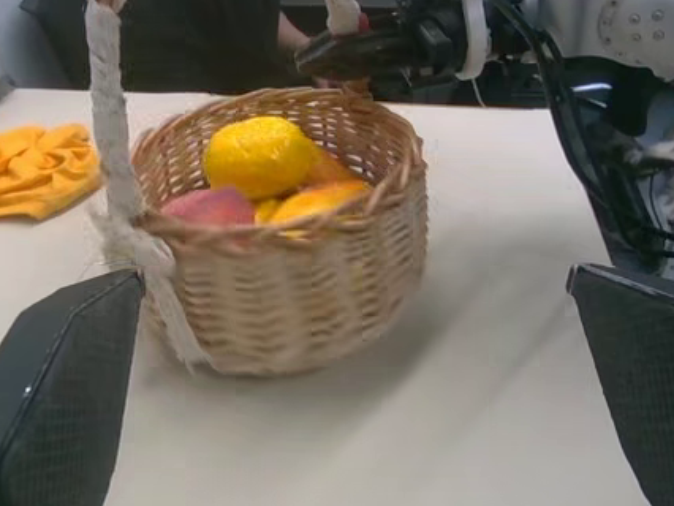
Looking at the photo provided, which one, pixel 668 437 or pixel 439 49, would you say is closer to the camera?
pixel 668 437

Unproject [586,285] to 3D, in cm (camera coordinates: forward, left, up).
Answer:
(10.1, -3.9, -0.5)

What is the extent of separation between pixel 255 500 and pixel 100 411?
25.4 cm

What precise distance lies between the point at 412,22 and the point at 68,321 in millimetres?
334

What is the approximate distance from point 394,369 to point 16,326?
1.052ft

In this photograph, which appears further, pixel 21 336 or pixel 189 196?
pixel 189 196

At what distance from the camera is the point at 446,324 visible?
41.3cm

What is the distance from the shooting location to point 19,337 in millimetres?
69

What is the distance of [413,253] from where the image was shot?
365mm

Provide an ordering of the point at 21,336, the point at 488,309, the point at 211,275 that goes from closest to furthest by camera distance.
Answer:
1. the point at 21,336
2. the point at 211,275
3. the point at 488,309

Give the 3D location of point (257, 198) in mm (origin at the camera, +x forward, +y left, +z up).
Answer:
(421, 55, 37)

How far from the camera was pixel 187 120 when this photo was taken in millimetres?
440

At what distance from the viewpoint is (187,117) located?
1.442 feet

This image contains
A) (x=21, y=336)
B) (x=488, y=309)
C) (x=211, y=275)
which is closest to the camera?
(x=21, y=336)

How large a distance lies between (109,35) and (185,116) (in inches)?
7.43

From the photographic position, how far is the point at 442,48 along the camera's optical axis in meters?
0.36

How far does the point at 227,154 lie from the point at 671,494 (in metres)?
0.36

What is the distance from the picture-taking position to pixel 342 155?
45.2cm

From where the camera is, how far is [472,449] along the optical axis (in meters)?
0.34

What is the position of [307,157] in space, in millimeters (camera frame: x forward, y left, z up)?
(422, 21, 64)

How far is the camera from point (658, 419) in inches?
3.24

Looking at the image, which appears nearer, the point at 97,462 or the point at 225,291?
the point at 97,462

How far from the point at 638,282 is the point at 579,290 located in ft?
0.05
